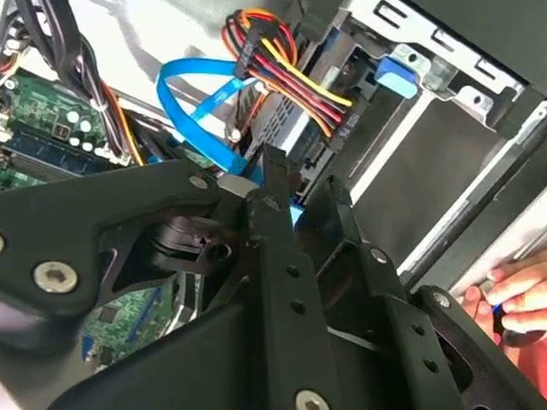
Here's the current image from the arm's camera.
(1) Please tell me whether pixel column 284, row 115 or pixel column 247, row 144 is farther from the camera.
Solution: Pixel column 247, row 144
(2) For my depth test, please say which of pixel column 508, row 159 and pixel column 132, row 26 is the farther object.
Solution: Pixel column 132, row 26
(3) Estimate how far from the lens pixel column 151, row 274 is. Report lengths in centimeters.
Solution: 10.7 cm
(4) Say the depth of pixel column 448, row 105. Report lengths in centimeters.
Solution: 27.0 cm
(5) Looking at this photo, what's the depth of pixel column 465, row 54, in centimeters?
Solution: 16.9 cm
